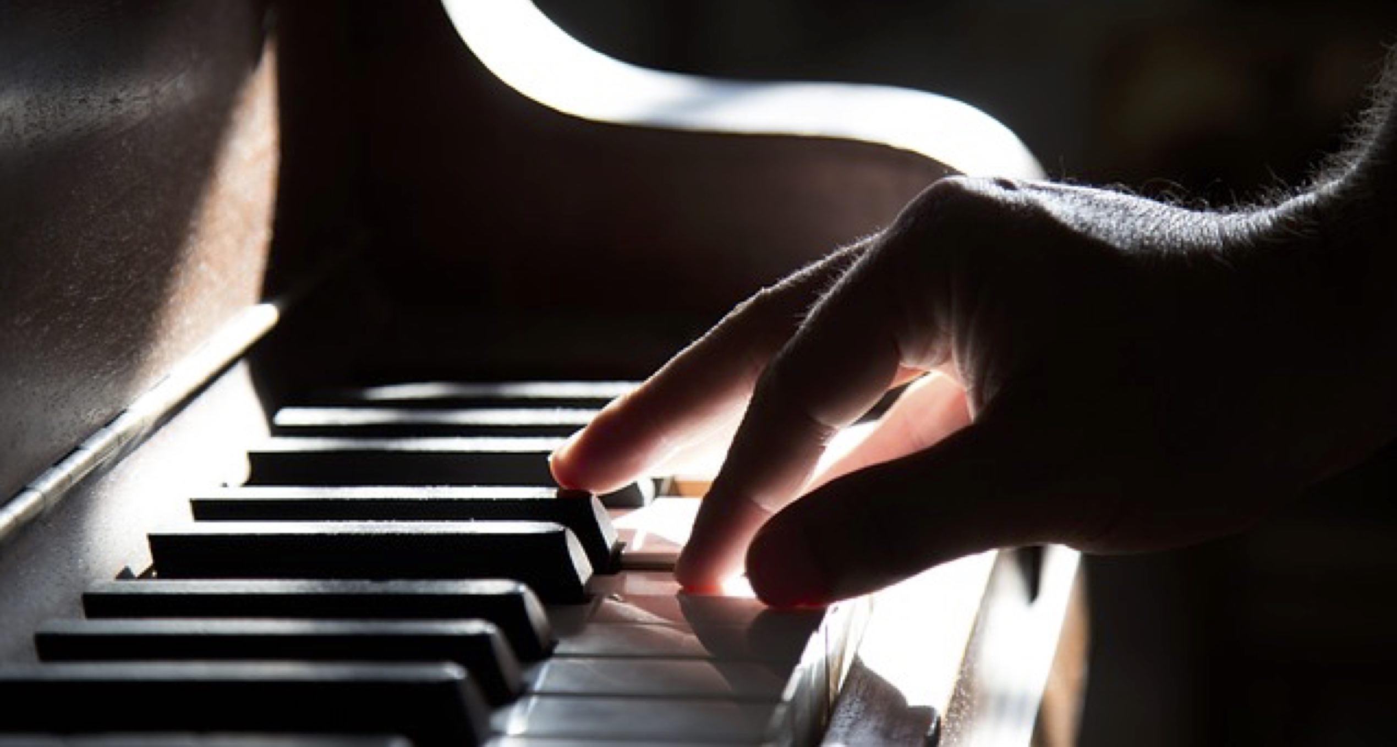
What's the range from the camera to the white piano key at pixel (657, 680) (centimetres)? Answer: Approx. 56.0 cm.
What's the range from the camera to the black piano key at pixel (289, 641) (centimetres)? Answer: Approx. 55.5 cm.
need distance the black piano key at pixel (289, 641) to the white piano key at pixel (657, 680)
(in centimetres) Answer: Approx. 7.1 cm.
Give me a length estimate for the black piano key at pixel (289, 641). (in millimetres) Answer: Approx. 92 mm.
